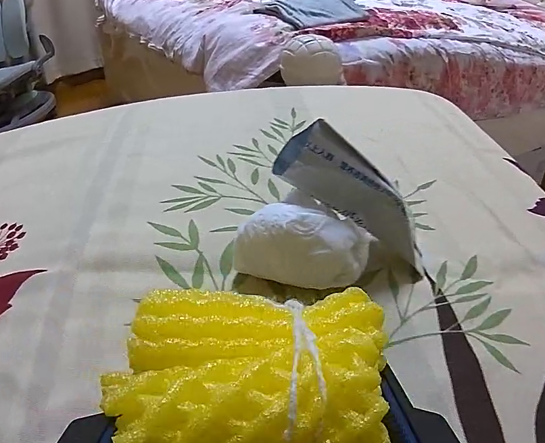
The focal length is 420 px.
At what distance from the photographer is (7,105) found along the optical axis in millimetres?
2050

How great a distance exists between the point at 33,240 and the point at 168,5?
103.6 centimetres

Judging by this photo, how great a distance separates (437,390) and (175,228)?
15.8 centimetres

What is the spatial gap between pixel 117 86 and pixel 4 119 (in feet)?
2.355

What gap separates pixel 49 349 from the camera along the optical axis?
0.531 ft

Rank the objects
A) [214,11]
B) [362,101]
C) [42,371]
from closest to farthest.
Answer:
[42,371] < [362,101] < [214,11]

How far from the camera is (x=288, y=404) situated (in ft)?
0.249

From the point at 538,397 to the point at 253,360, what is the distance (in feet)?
0.463

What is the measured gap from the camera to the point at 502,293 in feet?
0.622

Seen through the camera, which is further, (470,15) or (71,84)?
(71,84)

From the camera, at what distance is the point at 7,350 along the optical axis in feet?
0.526

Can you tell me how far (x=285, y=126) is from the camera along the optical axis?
33.3 centimetres

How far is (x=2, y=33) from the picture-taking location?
1.808 meters

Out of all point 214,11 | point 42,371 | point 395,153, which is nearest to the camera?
point 42,371

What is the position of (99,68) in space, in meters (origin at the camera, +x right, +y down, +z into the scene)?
(-1.151, -1.072, 2.527)

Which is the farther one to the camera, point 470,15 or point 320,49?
point 470,15

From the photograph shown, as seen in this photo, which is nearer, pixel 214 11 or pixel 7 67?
pixel 214 11

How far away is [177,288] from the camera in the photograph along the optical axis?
0.192 metres

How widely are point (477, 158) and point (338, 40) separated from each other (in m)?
0.455

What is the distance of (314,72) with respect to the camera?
57.9cm

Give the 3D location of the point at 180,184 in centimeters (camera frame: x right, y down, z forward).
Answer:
(-6.0, -2.4, 26.6)

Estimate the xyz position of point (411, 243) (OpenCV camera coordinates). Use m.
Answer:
(0.067, 0.010, 0.194)

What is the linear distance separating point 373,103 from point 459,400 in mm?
301
